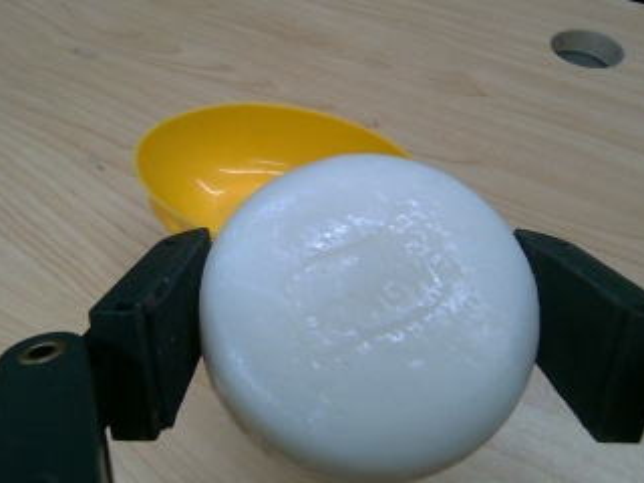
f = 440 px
Is the distance from the camera to the spot at pixel x=465, y=439 greater than the distance to the spot at pixel x=622, y=256? nope
The spot at pixel x=331, y=280 is how far from the camera (cm)? roughly 7.5 centimeters
What's the distance between the spot at pixel x=331, y=280 and the spot at pixel x=465, y=439 (cm)? roughly 3.3 centimeters
is the spot at pixel x=127, y=302 behind the spot at pixel x=153, y=77 depth-wise nope
